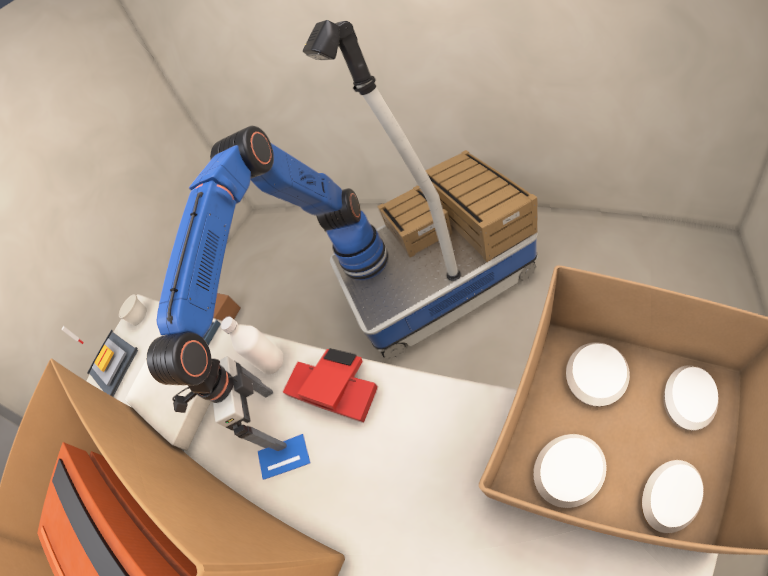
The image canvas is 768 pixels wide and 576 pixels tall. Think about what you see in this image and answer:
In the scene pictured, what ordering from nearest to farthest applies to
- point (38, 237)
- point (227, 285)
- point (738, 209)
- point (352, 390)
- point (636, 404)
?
1. point (636, 404)
2. point (352, 390)
3. point (738, 209)
4. point (38, 237)
5. point (227, 285)

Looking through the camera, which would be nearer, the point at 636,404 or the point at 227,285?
the point at 636,404

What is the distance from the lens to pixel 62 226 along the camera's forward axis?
1.372m

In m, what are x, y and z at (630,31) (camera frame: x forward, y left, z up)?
(0.815, -0.973, 1.012)

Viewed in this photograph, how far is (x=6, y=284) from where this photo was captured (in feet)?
3.482

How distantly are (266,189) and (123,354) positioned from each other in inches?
32.95

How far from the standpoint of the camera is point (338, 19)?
124.4 cm

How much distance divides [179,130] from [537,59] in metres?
2.347

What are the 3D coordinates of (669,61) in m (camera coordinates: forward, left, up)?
(0.816, -1.168, 0.927)

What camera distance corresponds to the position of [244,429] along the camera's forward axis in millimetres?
524

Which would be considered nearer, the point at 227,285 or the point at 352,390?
the point at 352,390

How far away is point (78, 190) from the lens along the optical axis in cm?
143.1

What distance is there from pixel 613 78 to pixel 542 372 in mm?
1326

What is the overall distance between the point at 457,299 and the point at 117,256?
210.3 cm

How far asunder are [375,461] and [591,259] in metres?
1.429

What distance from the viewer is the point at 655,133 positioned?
1102 mm

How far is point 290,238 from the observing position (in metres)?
2.319

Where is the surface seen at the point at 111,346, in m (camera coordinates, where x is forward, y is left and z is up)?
(1.046, 1.093, -0.235)

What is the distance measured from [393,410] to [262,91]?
195.2 cm

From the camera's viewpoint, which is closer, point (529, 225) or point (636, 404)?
point (636, 404)

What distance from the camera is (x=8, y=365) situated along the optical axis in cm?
106.3

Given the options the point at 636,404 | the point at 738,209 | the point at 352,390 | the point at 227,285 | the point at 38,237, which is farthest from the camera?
the point at 227,285

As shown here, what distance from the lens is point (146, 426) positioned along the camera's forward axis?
2.268ft
